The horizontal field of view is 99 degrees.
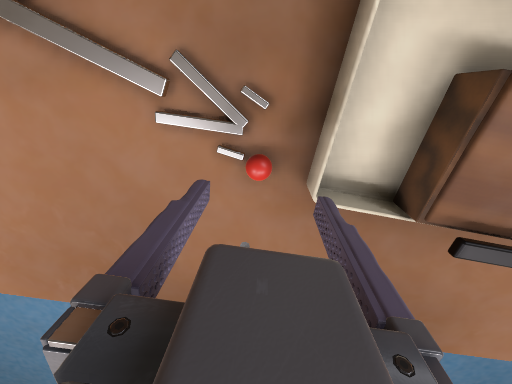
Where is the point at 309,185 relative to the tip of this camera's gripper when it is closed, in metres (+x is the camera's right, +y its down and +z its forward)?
(0.050, -0.011, 0.060)

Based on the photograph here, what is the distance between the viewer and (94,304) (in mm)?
64

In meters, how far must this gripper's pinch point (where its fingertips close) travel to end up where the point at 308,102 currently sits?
0.113

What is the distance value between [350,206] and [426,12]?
0.560 ft

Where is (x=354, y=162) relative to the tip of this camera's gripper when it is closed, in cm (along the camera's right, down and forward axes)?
(9.9, -3.6, 6.5)

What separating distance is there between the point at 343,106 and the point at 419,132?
0.326 ft

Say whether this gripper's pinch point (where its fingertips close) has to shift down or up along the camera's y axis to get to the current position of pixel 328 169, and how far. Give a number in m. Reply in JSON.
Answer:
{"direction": "up", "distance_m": 0.029}

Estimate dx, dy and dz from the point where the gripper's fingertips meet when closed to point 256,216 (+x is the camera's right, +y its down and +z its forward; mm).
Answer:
(-5, 25, 102)

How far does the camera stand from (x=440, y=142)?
0.647 feet

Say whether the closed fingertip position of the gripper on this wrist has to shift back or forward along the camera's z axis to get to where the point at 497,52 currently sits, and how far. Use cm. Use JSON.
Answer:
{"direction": "forward", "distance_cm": 2.0}

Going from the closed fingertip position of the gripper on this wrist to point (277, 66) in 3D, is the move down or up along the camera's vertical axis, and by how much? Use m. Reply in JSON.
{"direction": "up", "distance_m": 0.121}

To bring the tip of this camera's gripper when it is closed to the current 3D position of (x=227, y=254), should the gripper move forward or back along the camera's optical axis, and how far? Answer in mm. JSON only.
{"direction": "back", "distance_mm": 122}

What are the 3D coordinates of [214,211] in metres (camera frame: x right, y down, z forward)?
(-0.051, 0.024, 0.270)

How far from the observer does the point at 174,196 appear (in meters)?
0.264

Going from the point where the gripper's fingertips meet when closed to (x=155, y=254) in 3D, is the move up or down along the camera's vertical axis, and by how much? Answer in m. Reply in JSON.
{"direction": "down", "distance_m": 0.020}

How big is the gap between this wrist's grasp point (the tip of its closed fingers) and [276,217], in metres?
0.106

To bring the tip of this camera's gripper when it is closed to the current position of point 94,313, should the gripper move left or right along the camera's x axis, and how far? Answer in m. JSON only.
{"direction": "left", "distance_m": 0.051}

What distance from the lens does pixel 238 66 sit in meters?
0.205

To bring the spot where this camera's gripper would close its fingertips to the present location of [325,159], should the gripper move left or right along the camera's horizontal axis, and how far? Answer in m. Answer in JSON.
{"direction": "right", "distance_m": 0.057}

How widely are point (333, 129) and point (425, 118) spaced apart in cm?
10.2
